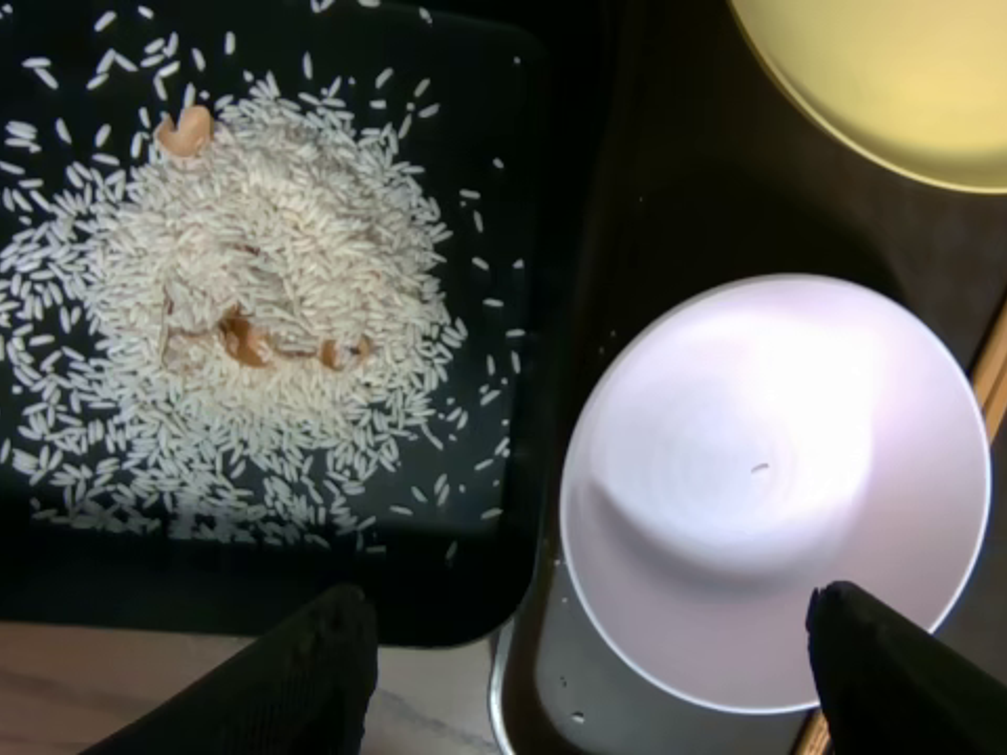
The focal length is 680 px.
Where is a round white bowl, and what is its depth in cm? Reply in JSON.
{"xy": [777, 464], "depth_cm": 22.6}
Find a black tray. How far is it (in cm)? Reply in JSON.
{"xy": [3, 567], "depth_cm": 18.6}
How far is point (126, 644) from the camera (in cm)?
21.1
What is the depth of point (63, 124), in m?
0.189
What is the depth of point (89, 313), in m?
0.195
